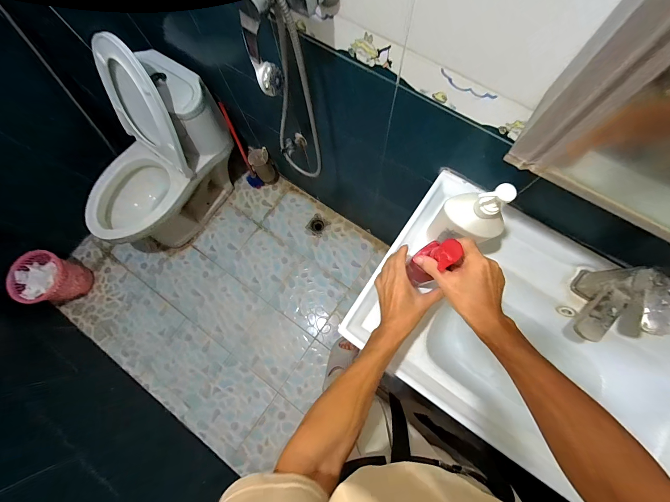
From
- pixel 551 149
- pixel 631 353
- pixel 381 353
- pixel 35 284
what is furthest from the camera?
pixel 35 284

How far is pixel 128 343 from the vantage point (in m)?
1.392

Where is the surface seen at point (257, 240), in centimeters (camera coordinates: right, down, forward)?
(-40.8, -5.6, 153.2)

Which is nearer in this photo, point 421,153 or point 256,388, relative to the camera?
point 421,153

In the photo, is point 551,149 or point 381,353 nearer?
point 551,149

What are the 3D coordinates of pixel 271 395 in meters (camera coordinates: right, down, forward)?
(-0.295, 0.675, 1.360)

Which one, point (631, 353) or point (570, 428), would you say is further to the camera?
point (631, 353)

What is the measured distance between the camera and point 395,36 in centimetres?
49.6

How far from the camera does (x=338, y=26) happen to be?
54.8cm

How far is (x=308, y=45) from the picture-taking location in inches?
24.56

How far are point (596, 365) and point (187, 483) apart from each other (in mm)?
1492

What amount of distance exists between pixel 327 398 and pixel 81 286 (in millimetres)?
1582

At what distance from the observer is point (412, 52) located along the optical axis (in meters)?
0.503

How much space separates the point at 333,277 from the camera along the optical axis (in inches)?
58.10

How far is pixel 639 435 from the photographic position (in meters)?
0.614

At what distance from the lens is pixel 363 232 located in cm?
152.1

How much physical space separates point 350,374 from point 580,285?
0.575 meters

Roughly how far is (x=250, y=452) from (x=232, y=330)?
53.4 centimetres

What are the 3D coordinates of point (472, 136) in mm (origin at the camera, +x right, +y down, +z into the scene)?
(289, -242, 614)

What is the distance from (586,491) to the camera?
0.979 feet

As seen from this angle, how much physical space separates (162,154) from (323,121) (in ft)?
2.461

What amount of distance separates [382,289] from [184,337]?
124.1 cm

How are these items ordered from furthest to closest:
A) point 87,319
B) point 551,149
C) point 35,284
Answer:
point 87,319 > point 35,284 > point 551,149
